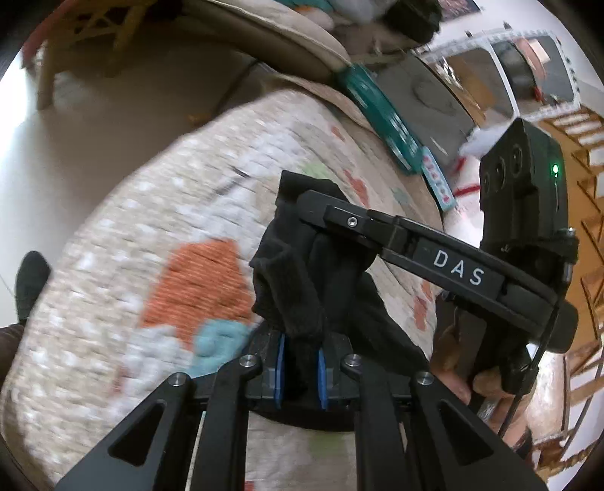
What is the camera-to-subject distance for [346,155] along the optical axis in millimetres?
407

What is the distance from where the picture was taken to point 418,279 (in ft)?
1.735

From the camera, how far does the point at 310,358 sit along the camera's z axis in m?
0.099

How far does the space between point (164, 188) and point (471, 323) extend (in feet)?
0.836

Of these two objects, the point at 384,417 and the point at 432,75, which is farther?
the point at 432,75

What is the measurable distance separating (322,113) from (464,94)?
2.269ft

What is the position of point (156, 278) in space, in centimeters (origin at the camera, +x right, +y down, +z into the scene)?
(-10.6, 1.8, 14.7)

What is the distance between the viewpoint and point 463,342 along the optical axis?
96mm

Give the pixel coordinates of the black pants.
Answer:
[298, 272]

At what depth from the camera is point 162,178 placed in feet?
0.630

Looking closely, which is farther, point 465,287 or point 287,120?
point 287,120

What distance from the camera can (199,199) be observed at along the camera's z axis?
19.4cm

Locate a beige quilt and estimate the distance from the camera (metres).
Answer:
(159, 234), 0.162 metres

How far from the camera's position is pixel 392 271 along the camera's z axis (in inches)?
17.11

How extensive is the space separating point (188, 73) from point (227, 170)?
77.9 centimetres

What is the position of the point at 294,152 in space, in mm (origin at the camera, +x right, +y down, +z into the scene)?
(-8, -140, 297)

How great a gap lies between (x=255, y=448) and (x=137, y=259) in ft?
0.596

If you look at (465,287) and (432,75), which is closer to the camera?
(465,287)

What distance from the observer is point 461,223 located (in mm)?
615
